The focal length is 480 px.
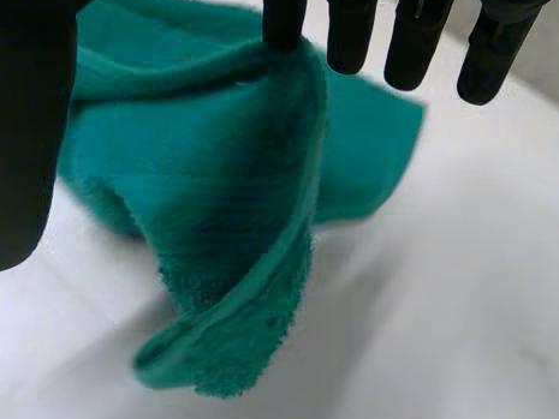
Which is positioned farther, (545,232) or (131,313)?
(545,232)

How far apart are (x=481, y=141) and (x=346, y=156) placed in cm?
14.2

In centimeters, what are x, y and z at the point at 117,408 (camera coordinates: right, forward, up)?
(-6.9, 19.4, -8.5)

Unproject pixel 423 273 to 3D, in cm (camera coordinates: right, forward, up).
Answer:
(8.4, 27.9, -3.8)

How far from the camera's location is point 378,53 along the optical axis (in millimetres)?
462

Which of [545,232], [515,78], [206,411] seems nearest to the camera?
[206,411]

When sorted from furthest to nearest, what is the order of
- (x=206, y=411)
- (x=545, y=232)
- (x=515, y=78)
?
(x=515, y=78) > (x=545, y=232) > (x=206, y=411)

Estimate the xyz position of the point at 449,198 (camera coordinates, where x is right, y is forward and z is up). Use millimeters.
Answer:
(115, 327, 7)

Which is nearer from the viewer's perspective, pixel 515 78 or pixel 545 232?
pixel 545 232

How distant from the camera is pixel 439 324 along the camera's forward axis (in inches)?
10.31

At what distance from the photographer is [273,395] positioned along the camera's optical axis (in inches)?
8.48

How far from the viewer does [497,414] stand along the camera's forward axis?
9.52 inches

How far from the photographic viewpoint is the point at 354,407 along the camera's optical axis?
223 millimetres

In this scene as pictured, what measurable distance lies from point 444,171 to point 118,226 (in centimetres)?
23.4

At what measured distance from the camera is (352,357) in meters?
0.237

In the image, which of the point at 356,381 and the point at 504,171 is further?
the point at 504,171

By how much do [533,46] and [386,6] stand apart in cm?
16.9

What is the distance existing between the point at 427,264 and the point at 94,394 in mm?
194

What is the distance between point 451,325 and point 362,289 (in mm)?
55

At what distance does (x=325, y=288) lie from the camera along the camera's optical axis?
254 millimetres

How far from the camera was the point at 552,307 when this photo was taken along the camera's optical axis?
0.294m

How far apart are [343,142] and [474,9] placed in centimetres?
33.2

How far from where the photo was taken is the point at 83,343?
8.02 inches
